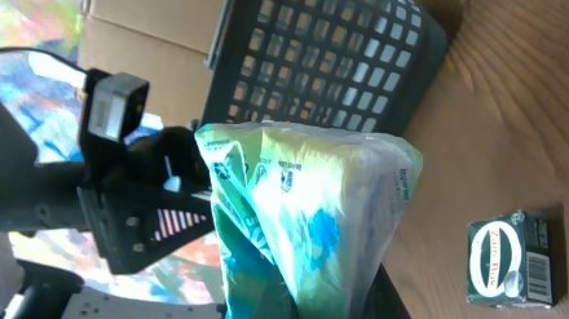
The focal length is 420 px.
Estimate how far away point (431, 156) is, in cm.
49.9
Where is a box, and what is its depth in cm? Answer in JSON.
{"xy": [510, 264], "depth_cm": 29.3}
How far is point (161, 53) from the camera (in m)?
0.967
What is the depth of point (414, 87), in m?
0.560
